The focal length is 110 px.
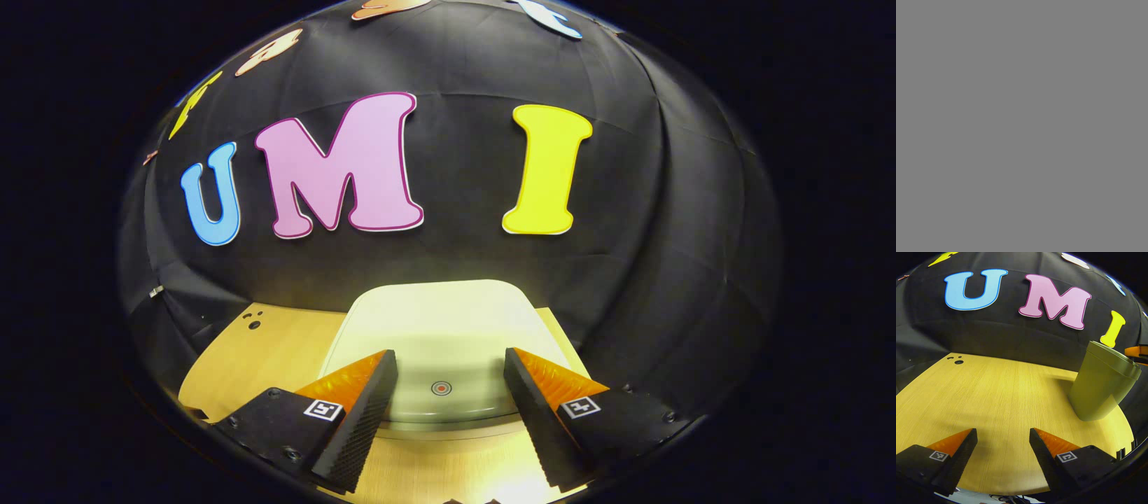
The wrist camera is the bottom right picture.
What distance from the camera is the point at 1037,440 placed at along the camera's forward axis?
0.117m

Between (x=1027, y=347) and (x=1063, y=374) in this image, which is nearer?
(x=1027, y=347)

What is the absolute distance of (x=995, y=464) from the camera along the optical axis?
0.181 meters

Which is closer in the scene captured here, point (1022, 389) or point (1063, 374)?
point (1022, 389)

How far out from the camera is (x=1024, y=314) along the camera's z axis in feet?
1.527

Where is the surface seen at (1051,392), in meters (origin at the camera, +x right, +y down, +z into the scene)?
(0.133, 0.074, 0.489)

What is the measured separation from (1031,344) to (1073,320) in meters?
0.281

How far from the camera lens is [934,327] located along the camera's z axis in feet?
1.472

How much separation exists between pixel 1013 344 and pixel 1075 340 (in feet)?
1.153

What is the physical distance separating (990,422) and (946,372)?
14.79 inches

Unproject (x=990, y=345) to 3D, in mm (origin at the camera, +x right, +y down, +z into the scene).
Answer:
(-171, -210, 591)

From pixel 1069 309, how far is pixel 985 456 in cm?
71.6

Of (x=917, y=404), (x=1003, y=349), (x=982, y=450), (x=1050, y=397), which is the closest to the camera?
(x=982, y=450)

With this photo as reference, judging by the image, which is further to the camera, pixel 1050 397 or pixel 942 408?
pixel 1050 397

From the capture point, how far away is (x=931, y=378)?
39.2 centimetres

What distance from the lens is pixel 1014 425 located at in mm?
305

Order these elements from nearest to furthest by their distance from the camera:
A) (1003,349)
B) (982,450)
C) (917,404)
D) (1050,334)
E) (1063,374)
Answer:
(982,450)
(917,404)
(1050,334)
(1003,349)
(1063,374)

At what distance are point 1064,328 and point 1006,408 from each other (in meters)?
0.510

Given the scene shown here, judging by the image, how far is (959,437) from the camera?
0.103 meters

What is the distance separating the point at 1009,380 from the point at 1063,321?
43.6 cm

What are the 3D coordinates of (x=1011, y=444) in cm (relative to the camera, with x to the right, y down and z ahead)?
(-2.0, 19.6, 24.2)

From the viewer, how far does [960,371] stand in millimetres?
491

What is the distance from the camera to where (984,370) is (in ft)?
1.793
